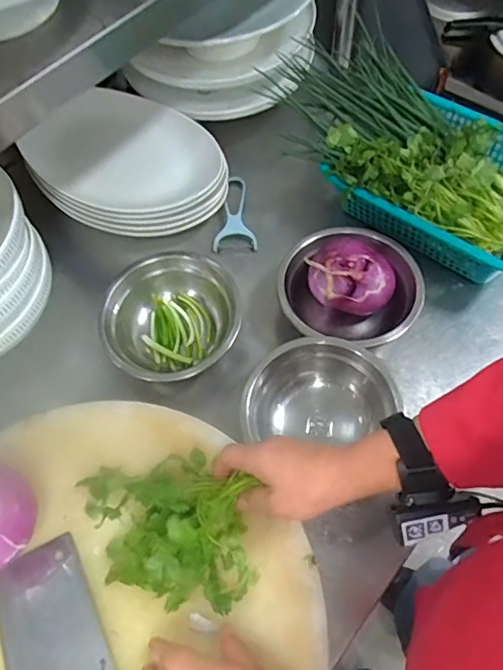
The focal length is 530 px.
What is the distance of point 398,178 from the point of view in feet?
2.193

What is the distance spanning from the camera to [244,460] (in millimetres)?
457

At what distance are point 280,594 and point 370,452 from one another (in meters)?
0.156

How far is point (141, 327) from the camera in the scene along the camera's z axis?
655mm

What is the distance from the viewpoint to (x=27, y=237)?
24.55 inches

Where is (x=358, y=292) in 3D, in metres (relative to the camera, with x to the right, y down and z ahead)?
(0.129, -0.052, 0.634)

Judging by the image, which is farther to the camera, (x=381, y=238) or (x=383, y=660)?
(x=383, y=660)

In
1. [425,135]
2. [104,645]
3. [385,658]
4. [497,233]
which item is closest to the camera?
[104,645]

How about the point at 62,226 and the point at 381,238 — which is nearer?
the point at 381,238

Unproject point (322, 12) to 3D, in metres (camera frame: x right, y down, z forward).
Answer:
(0.113, -0.511, 0.833)

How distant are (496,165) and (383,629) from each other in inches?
42.58

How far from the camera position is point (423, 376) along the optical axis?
0.651m

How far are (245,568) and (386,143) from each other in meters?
0.540

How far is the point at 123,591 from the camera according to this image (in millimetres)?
478

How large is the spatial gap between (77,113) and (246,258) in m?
0.364

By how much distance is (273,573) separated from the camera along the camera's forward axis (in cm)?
46.7

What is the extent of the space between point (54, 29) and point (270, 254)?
40.1 cm

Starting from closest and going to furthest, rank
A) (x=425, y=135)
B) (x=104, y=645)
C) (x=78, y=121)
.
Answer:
1. (x=104, y=645)
2. (x=425, y=135)
3. (x=78, y=121)

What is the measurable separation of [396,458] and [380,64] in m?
0.578

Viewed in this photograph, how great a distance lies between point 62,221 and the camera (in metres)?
0.773

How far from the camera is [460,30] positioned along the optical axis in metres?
1.712

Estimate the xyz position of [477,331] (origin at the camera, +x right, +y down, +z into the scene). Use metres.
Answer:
(0.291, -0.004, 0.677)

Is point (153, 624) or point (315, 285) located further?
point (315, 285)
